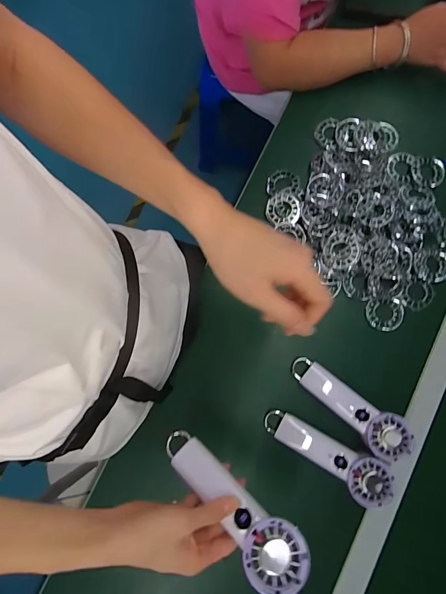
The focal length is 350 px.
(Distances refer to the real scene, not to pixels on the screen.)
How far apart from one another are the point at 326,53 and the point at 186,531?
0.728m

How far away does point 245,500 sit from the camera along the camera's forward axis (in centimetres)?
37.5

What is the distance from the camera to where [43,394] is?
11.28 inches

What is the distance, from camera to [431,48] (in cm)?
59.5

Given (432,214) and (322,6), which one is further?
(322,6)

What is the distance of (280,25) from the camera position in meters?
0.564

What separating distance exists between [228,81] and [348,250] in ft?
2.018

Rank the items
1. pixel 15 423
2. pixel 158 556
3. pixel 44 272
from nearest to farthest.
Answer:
1. pixel 44 272
2. pixel 15 423
3. pixel 158 556

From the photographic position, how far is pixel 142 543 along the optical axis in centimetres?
33.1

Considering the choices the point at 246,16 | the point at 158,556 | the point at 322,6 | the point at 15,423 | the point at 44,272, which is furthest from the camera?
the point at 322,6

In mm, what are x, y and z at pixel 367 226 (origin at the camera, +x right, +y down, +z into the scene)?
(242, -118, 580)

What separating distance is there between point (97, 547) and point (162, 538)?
0.060m

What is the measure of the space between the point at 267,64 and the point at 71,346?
0.603m

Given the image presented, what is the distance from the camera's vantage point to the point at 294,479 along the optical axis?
66.0cm

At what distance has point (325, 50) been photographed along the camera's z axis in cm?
59.1

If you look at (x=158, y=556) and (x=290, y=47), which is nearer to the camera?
(x=158, y=556)

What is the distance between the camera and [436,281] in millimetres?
573

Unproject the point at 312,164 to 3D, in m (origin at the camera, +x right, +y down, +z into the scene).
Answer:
(0.159, -0.236, 0.618)

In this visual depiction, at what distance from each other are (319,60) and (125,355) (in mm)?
591

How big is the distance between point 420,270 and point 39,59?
1.910 ft

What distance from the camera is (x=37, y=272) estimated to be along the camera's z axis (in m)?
0.231

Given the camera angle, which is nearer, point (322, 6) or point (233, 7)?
point (233, 7)

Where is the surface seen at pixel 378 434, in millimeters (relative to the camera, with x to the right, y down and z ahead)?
(223, 198, 498)
